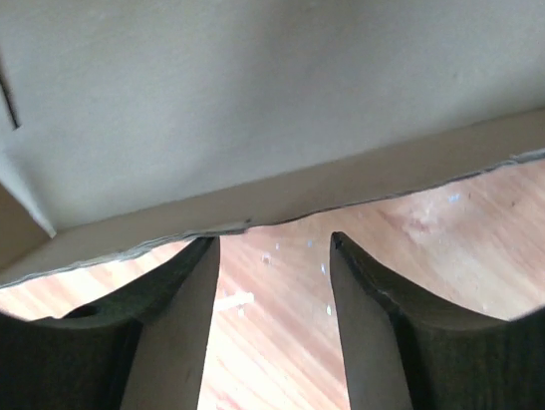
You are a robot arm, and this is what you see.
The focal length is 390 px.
farther from camera: pixel <49, 114> or pixel <455, 96>?
=> pixel <49, 114>
Which has more distance from the camera: pixel <97, 315> or pixel <110, 79>?
=> pixel <110, 79>
Ranking pixel <471, 34> and pixel <160, 314> by distance from the camera, which comes out farther?
=> pixel <471, 34>
For the log: distance between pixel <455, 96> and pixel <372, 57>, in centimeters? Leave out the unit.
=> 3.9
how far away is pixel <372, 57> from the camera in this shot
Use centimeters. Leave out the unit.
=> 16.0
distance from pixel <49, 114> to pixel <471, 34>, in centimeters? Leave out the unit.
=> 20.0
